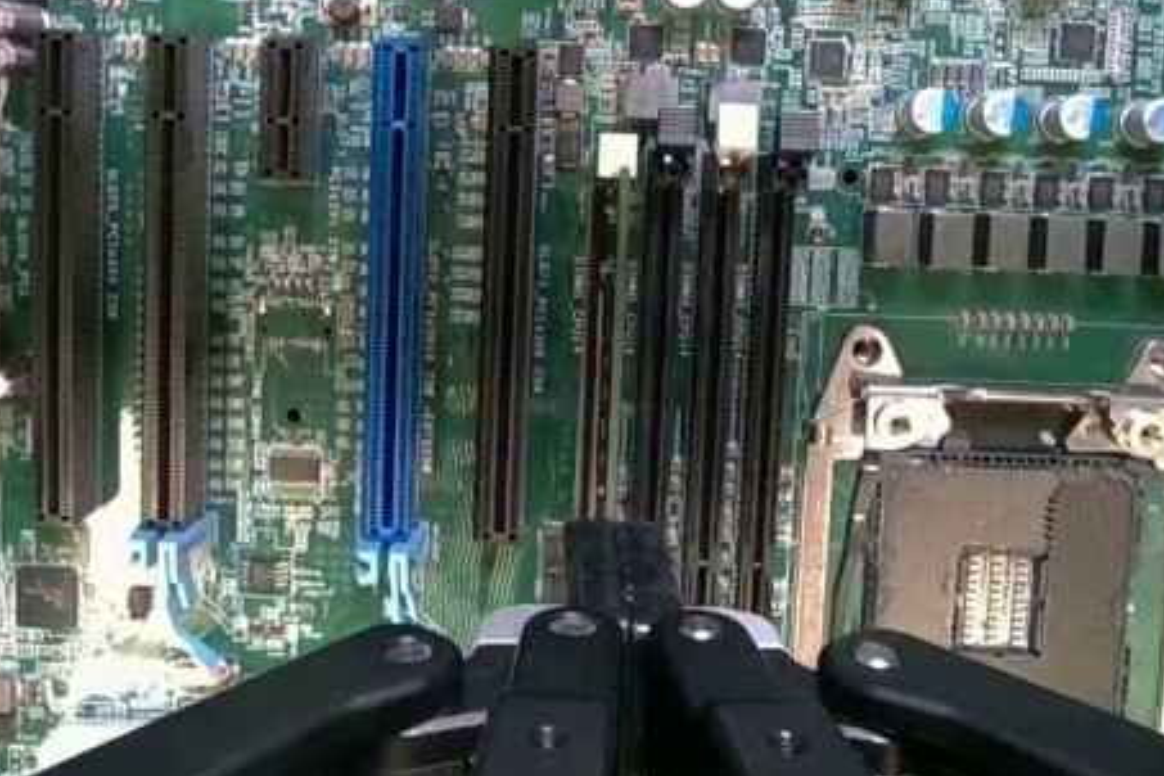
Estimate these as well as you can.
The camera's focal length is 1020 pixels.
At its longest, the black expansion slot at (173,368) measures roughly 8.7 cm.
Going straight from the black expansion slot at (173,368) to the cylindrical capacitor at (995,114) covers 15.4 cm.
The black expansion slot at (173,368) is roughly 1.1 cm across.
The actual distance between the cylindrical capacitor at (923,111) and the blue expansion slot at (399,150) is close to 9.4 cm.
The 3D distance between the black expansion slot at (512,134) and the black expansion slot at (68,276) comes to 8.3 cm.
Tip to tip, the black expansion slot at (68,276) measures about 8.8 cm.
